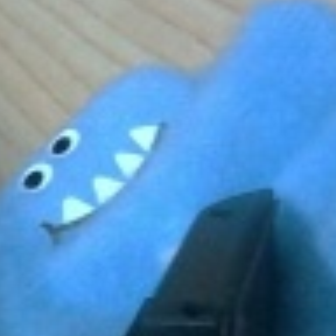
Estimate the distance from the camera to the blue glove at (x=302, y=239). [centimetres]

8.4

Estimate the camera's range to the spot at (x=40, y=40). [centimetres]

15.5

How far off is the spot at (x=330, y=12) from whoever took this picture? [centimetres]

10.0

How far do you reckon the spot at (x=232, y=316) is from the blue glove at (x=302, y=239)? [centimetres]

1.9

Give me the depth of the spot at (x=288, y=299). [centimetres]

8.3

